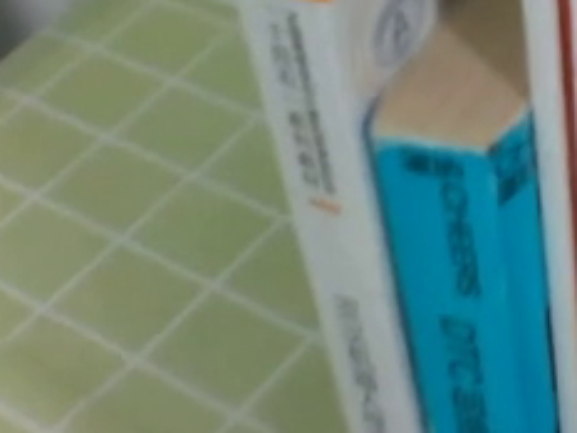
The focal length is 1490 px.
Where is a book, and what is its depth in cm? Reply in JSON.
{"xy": [451, 124], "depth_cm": 23.6}
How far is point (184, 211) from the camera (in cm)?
61.3
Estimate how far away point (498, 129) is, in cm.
23.3
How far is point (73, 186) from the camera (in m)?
0.64
